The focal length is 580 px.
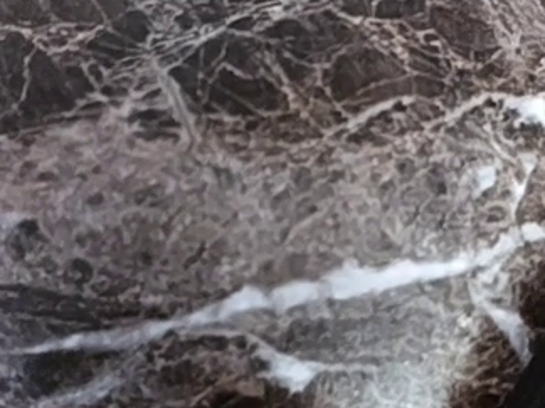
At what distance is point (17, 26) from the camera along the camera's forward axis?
0.308 ft

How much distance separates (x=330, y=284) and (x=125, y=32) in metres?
0.06

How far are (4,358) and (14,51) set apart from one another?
2.15 inches

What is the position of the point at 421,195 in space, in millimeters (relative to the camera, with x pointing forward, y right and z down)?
(105, 28, -2)

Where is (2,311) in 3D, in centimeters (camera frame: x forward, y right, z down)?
(9.2, -4.7, 1.9)

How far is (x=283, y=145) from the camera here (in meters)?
0.10

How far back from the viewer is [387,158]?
0.341 feet

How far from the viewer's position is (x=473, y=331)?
4.17 inches

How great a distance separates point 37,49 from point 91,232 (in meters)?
0.03

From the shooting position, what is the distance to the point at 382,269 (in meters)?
0.10

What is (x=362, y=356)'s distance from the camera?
0.10 m

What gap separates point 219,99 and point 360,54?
0.03 m

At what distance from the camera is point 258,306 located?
0.10m

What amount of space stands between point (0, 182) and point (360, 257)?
6.5cm

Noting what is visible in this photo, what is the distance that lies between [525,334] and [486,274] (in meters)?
0.02

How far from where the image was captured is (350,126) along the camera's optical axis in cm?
10.3

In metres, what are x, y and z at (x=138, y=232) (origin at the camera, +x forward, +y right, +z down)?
(0.097, -0.023, 0.005)

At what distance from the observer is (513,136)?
0.11 metres
